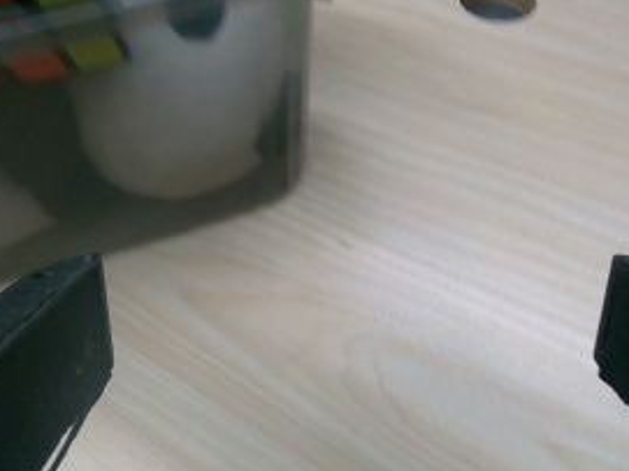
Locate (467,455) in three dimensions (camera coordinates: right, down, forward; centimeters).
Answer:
(5.7, 8.2, 18.7)

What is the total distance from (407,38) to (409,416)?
231mm

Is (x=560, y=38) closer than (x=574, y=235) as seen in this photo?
No

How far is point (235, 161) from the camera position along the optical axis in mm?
215

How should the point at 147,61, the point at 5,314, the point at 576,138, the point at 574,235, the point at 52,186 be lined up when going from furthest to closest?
1. the point at 576,138
2. the point at 574,235
3. the point at 52,186
4. the point at 147,61
5. the point at 5,314

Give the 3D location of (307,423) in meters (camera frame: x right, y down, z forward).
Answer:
(-0.003, 0.073, 0.196)

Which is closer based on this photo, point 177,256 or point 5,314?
point 5,314

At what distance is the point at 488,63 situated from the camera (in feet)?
0.990

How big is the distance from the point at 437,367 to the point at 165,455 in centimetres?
11.2

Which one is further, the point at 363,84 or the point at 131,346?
the point at 363,84

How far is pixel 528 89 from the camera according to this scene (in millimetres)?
289

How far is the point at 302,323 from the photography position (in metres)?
0.218

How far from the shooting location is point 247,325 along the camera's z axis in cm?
21.9

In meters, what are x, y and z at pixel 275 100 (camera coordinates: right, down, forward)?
(-0.016, -0.053, 0.197)

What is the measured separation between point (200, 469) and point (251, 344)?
52mm

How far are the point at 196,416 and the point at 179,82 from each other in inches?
5.00

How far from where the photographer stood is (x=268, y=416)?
0.198 m

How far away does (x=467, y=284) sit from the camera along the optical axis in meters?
0.225

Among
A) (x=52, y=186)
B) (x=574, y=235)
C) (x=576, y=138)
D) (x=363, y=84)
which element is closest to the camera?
(x=52, y=186)

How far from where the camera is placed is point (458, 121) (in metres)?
0.277

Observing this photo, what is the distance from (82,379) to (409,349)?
0.155 metres

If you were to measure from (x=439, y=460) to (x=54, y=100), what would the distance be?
182 millimetres

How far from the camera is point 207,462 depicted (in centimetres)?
19.0
